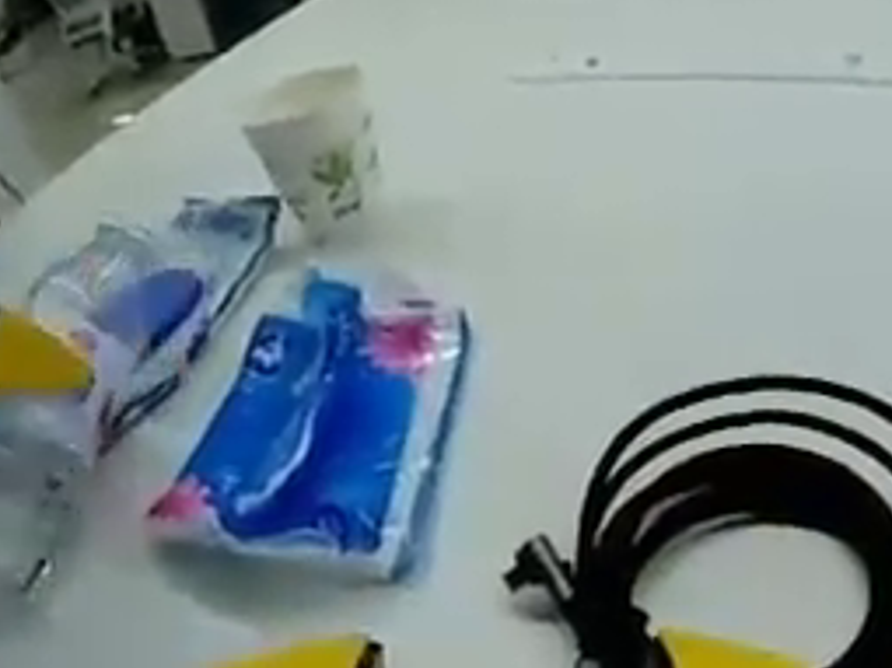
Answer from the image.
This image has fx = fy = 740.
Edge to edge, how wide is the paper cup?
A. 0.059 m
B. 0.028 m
A. 0.059 m

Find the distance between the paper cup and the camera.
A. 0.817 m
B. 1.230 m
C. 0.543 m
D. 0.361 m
D. 0.361 m

